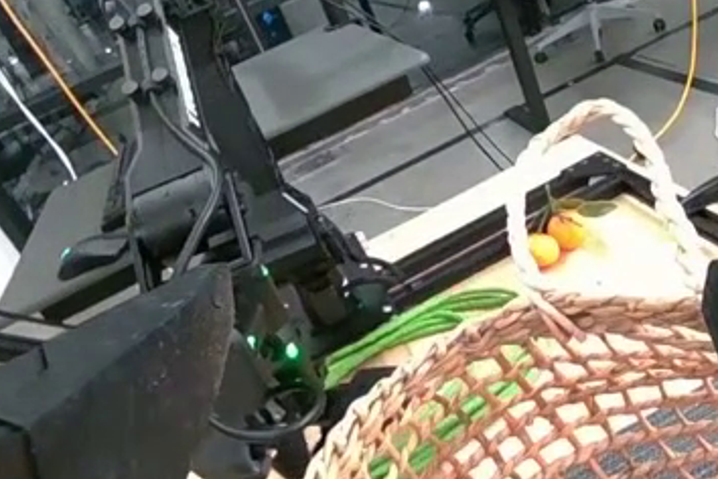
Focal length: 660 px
How far forward along the gripper's axis does the basket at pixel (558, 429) sit relative to the gripper's fingertips (centimeters)? No need to be exact. Tell me briefly. 23 cm forward.
wrist cam says up or down from the gripper's centerline for the basket? Tell me briefly. Down, in the camera frame.
What's the left-right separation from the fingertips to the basket (centimeters)? No need to be exact. Tell me briefly. About 8 cm right, I think.
